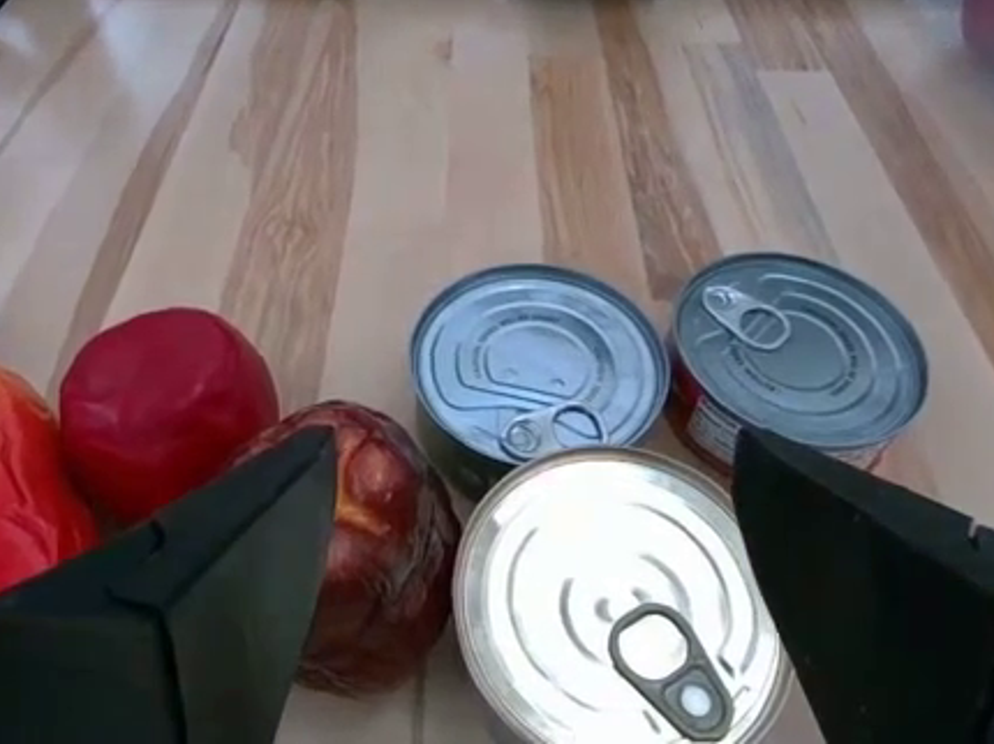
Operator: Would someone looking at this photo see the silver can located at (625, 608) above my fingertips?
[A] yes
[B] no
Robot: B
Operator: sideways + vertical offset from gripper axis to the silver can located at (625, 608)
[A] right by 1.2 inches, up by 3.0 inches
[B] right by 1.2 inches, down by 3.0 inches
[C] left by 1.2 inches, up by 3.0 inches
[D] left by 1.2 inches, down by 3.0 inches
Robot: B
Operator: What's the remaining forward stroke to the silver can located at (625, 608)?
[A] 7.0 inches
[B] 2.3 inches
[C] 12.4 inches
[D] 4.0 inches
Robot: B
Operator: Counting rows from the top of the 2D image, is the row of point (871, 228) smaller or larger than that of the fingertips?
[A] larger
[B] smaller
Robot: B
